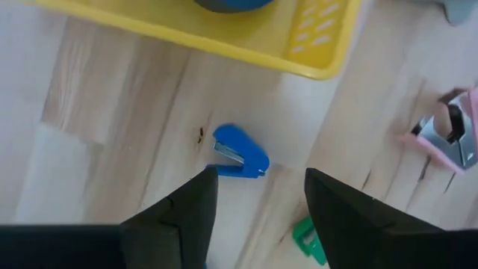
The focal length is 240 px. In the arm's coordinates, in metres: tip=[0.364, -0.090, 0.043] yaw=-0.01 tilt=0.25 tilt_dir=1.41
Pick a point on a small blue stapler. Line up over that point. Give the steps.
Small blue stapler: at (240, 152)
Spot straight below the gripper: (254, 159)
Gap right in the picture ≈ -0.008 m
Gap up in the picture ≈ 0.004 m
Picture right, in the arm's axes = (cos(yaw), sin(yaw)) = (cos(-0.01), sin(-0.01)) = (1.000, -0.010)
Picture up, in the arm's axes = (-sin(yaw), cos(yaw)) = (0.010, 1.000)
Move = gap right * picture right + gap up * picture up = -0.008 * (1.000, -0.010) + 0.004 * (0.010, 1.000) = (-0.008, 0.004) m
Goal = tip + move = (0.364, -0.090) + (-0.008, 0.004) = (0.356, -0.086) m
Distance to move = sqrt((-0.008)^2 + 0.004^2) = 0.009 m
Lined up before the move (within 0.02 m)? 0.009 < 0.02, so yes
